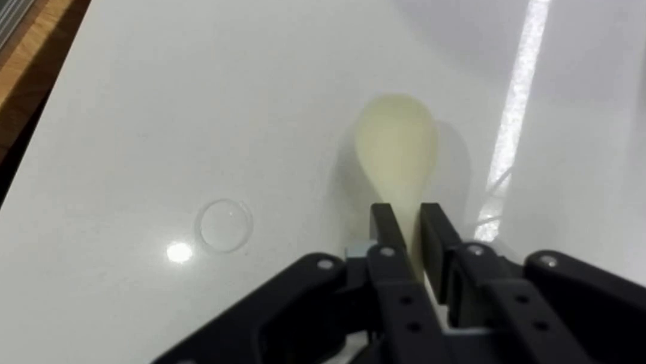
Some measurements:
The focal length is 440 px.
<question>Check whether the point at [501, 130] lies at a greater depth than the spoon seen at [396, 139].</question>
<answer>Yes</answer>
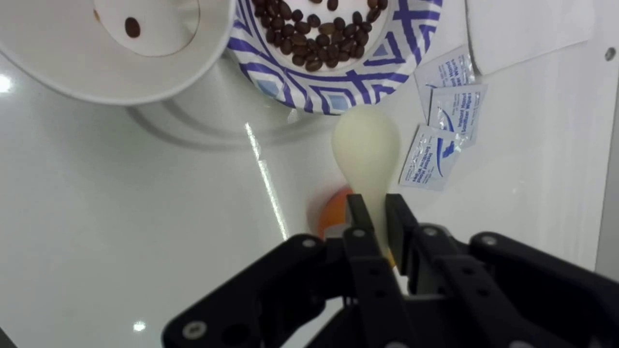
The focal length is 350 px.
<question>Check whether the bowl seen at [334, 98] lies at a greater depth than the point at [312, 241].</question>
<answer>Yes</answer>
